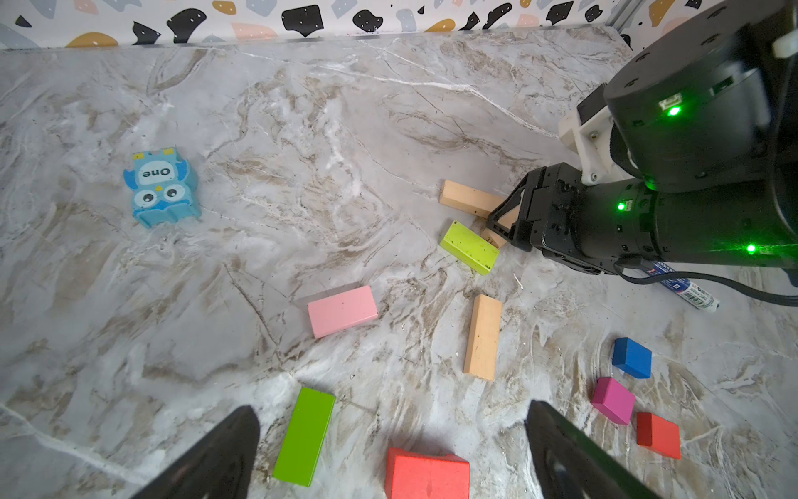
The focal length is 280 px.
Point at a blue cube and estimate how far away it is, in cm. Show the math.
Position in the image: (631, 358)
Edges: (625, 372), (640, 345)
Size in the image = sqrt((640 - 625)^2 + (372 - 345)^2) = 31 px
Real size ≈ 3.3 cm
Depth = focal length * real size / size in the image = 280 * 3.3 / 31 = 29.8 cm
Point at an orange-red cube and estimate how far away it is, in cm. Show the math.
Position in the image: (658, 434)
Edges: (652, 450), (666, 420)
Size in the image = sqrt((666 - 652)^2 + (450 - 420)^2) = 33 px
Real size ≈ 3.2 cm
Depth = focal length * real size / size in the image = 280 * 3.2 / 33 = 27.2 cm
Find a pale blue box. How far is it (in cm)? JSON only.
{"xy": [162, 188], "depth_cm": 26.6}
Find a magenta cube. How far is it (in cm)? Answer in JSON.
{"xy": [613, 400], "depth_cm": 27.5}
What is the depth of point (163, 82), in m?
0.330
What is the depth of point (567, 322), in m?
0.312
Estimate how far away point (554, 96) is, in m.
0.459
